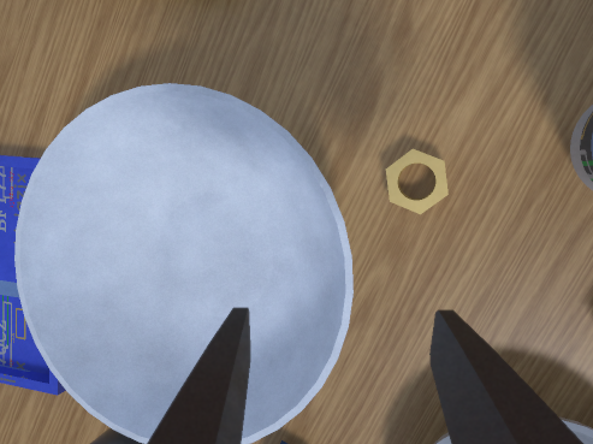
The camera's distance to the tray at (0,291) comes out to 30.2 cm.
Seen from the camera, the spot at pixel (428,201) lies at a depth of 22.3 cm.
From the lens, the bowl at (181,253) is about 26.8 cm away.
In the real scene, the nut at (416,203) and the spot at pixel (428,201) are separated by 0.5 cm, point to point.
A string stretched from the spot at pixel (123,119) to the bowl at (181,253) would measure 7.7 cm.
